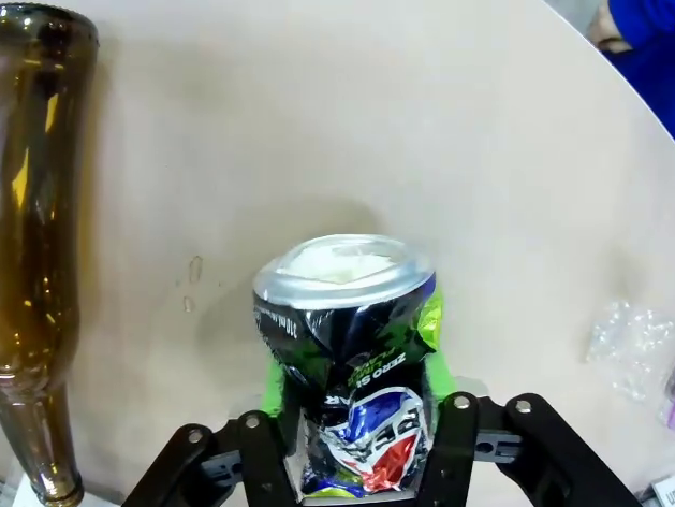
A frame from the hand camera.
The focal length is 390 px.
I'm trying to figure out if the crushed black can @ (349,320) or pixel (244,132) is closer to the camera. Which?
1) the crushed black can @ (349,320)
2) pixel (244,132)
1) the crushed black can @ (349,320)
Pixel (128,47) or pixel (612,371): which one is nearer the camera?
1) pixel (128,47)
2) pixel (612,371)
1) pixel (128,47)
does pixel (510,235) exceed 30 centimetres in distance from the camera
1) Yes
2) No
2) No
Pixel (113,89) or pixel (259,477): which one is nearer the camera?
1) pixel (113,89)
2) pixel (259,477)
2) pixel (259,477)
What is the distance between the camera and pixel (503,289)?
1) 8.6 centimetres
2) 17.3 centimetres
2) 17.3 centimetres
Work out how far pixel (128,47) is from the crushed black can @ (349,320).
1) 22.6 centimetres
2) 3.5 centimetres
3) 6.5 centimetres
4) 12.1 centimetres
4) 12.1 centimetres
I want to know how far pixel (244,132) is from pixel (113,89).
1) 2.6 centimetres
2) 5.2 centimetres
2) 5.2 centimetres
